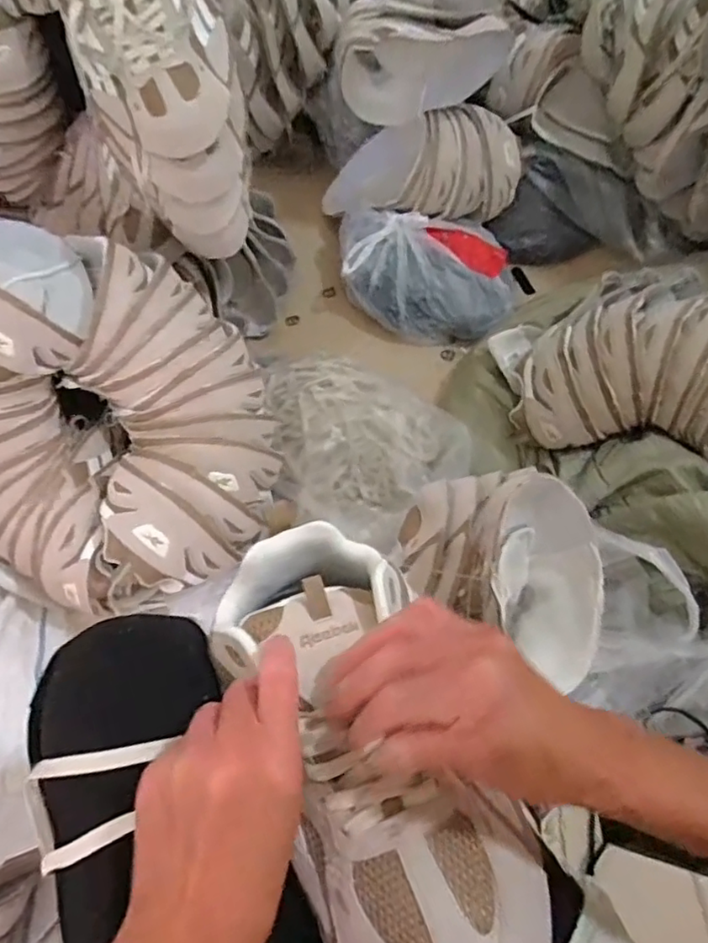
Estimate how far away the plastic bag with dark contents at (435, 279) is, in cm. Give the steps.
Edges: (340, 275), (512, 276)
Real span ≈ 26.5 cm
Span in the image = √((512 − 340)² + (276 − 275)²) = 172 px
Focal length ≈ 600 px
Distance from the camera = focal length × real span ÷ span in the image = 600 × 26.5 ÷ 172 = 92.4 cm
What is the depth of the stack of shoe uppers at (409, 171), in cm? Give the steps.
Edges: (342, 167), (521, 175)
Real span ≈ 28.6 cm
Span in the image = √((521 − 342)² + (175 − 167)²) = 179 px
Distance from the camera = focal length × real span ÷ span in the image = 600 × 28.6 ÷ 179 = 95.9 cm
